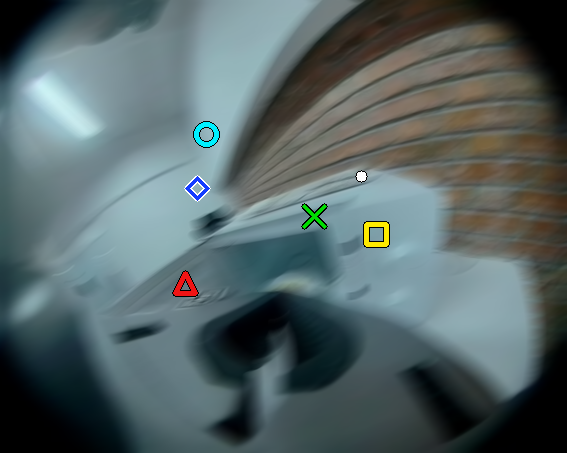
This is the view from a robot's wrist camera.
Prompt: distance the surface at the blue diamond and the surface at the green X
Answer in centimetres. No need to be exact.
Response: 254

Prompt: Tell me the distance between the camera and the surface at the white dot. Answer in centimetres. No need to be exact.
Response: 18

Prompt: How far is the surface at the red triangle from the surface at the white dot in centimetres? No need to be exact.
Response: 41

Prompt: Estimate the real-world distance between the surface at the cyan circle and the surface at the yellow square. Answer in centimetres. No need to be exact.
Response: 176

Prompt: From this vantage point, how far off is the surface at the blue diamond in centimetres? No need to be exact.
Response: 208

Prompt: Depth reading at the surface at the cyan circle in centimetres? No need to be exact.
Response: 120

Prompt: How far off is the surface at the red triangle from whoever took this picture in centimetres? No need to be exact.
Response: 26

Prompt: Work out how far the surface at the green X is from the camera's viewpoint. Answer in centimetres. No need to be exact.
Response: 18

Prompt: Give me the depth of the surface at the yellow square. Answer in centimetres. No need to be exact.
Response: 12

